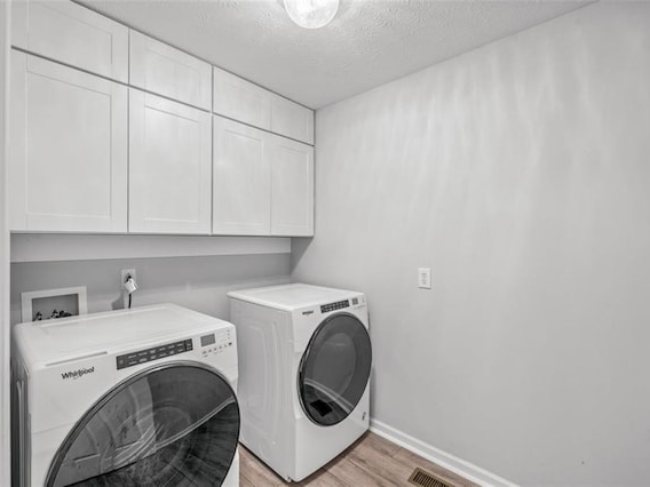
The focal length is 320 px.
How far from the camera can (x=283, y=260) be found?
2.68 meters

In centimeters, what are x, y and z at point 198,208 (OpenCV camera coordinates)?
(-71, -20, 180)

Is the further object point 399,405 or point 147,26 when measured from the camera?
point 399,405

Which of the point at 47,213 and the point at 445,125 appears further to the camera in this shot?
the point at 445,125

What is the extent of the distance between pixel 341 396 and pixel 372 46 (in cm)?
192

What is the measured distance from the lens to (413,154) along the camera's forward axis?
194 centimetres

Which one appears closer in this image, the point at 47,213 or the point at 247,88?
the point at 47,213

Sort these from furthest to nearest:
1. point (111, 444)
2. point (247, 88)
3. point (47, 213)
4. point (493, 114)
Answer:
point (247, 88), point (493, 114), point (47, 213), point (111, 444)

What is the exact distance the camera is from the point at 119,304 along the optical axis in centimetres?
176

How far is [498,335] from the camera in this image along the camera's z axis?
64.6 inches

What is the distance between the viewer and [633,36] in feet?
4.23

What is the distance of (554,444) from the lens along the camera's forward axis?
148cm

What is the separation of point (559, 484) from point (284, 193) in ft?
7.07

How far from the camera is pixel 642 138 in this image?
128 cm

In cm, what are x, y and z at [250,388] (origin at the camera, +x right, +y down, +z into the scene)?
(-43, 84, 186)

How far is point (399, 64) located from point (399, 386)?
195 cm

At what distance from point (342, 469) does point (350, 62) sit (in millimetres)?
2291

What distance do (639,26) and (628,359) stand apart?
4.42 feet

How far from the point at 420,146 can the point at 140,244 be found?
1724 mm

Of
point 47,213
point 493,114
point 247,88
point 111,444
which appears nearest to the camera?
point 111,444

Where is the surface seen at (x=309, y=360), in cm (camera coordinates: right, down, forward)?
(-8, 61, 166)

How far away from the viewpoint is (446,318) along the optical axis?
1822 millimetres

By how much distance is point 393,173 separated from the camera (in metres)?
2.04
